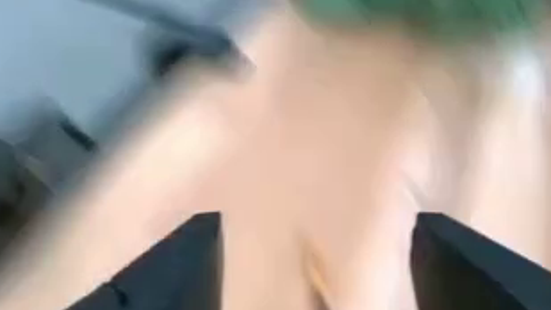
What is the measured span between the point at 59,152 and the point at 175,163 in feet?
0.201

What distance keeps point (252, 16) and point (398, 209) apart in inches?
8.29

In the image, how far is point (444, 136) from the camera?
356 millimetres

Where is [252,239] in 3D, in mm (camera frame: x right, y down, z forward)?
(-11, 41, 279)

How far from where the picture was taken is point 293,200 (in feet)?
0.989

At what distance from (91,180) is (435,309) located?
0.235m

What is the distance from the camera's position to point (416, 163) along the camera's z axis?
0.334 metres

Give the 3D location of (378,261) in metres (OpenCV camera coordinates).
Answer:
(0.049, 0.051, 0.278)

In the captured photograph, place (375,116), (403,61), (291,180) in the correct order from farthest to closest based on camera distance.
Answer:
1. (403,61)
2. (375,116)
3. (291,180)

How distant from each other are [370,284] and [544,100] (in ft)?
0.711

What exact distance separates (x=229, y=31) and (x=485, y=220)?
22.5cm

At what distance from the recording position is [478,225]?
0.302 m

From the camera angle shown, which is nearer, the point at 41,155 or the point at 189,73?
the point at 41,155

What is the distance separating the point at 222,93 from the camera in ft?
1.193

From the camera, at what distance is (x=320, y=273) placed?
268mm

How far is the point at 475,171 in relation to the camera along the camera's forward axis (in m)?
0.335

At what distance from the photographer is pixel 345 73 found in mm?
396

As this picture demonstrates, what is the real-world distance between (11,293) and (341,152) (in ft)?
0.612

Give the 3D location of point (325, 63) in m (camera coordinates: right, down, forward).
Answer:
(0.035, -0.065, 0.403)

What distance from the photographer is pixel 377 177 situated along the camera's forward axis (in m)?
0.322

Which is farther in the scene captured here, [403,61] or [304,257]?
[403,61]

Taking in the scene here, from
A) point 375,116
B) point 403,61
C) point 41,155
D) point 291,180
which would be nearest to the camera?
point 41,155

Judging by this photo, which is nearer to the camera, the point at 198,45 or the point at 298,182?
the point at 298,182
